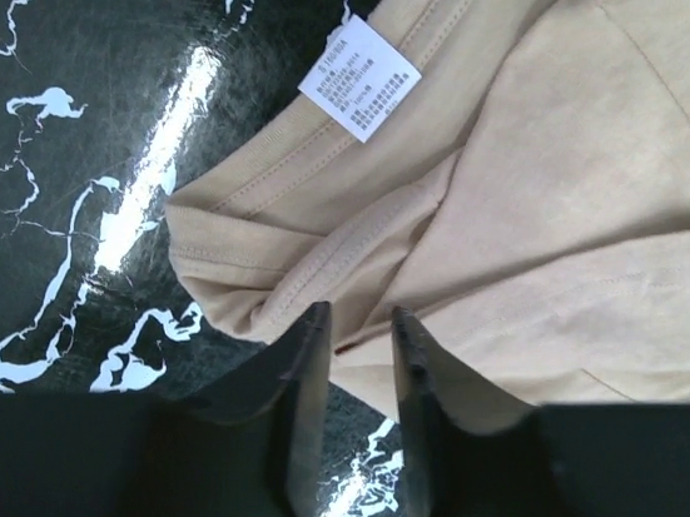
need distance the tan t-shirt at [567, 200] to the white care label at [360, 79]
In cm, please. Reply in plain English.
distance from the tan t-shirt at [567, 200] to the white care label at [360, 79] is roughly 10.1 cm

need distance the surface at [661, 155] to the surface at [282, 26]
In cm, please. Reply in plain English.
distance from the surface at [661, 155] to the surface at [282, 26] is roughly 16.2 cm

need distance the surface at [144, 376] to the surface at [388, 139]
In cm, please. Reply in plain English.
distance from the surface at [144, 376] to the surface at [388, 139] is roughly 13.9 cm

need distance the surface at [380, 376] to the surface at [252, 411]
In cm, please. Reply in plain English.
distance from the surface at [380, 376] to the surface at [252, 411] is roughly 14.4 cm

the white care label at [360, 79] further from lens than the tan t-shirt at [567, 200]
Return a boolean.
False

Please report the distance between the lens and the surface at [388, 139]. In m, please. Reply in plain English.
The distance from the camera to the surface at [388, 139] is 0.181 m.

